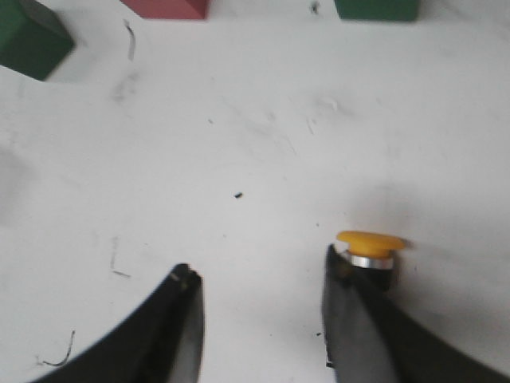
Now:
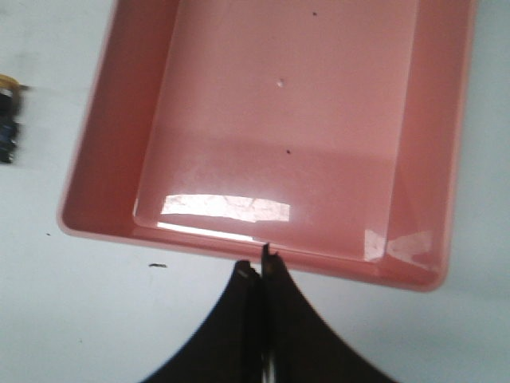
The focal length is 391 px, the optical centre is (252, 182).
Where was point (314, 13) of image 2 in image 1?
out of view
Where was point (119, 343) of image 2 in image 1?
out of view
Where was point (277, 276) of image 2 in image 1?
on the gripper
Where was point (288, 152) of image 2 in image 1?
out of view
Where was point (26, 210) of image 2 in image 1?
out of view
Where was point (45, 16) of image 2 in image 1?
[423, 122]
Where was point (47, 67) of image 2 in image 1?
[433, 210]
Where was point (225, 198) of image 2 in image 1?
out of view
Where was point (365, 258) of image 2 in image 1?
out of view
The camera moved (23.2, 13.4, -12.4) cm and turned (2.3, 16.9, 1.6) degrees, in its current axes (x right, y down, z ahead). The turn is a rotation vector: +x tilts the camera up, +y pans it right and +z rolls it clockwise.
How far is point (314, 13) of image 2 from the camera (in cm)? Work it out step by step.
In image 1: out of view, so can't triangulate
Estimated depth ≈ 37.1 cm
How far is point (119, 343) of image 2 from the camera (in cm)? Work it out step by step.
In image 1: out of view, so can't triangulate
Estimated depth ≈ 33.5 cm
